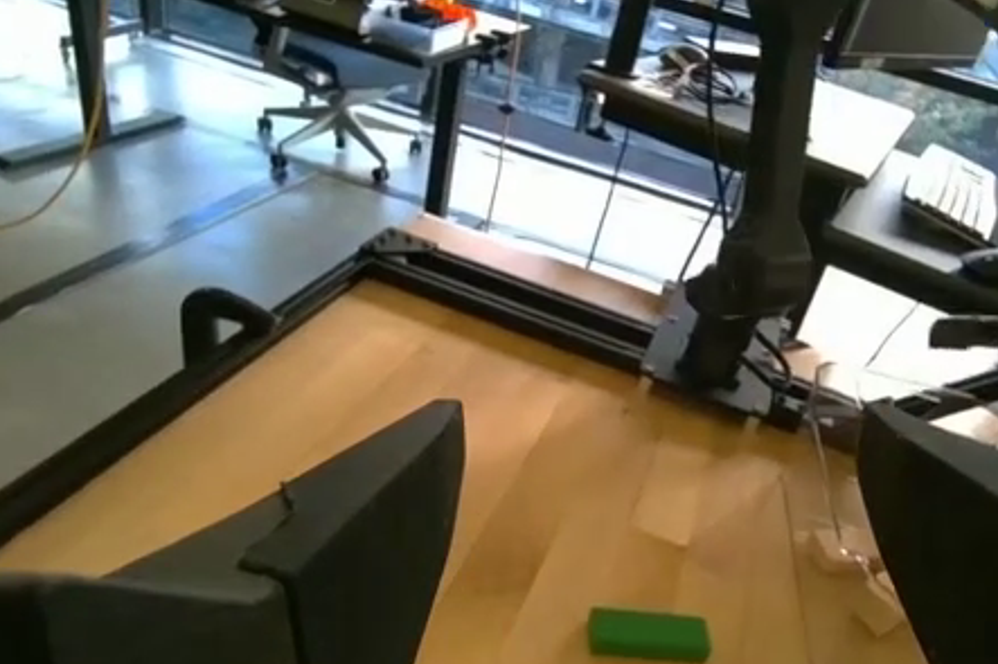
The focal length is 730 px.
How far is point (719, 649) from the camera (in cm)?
47.9
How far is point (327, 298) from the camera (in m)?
0.705
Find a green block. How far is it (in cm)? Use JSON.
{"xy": [661, 635], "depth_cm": 45.8}
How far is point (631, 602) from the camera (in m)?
0.495
